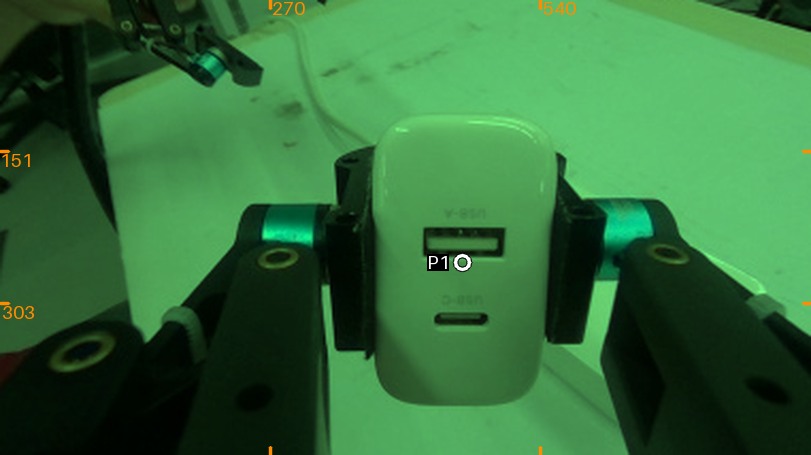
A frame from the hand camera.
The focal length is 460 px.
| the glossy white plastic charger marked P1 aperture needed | 0.03m |
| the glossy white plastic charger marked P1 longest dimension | 0.06m |
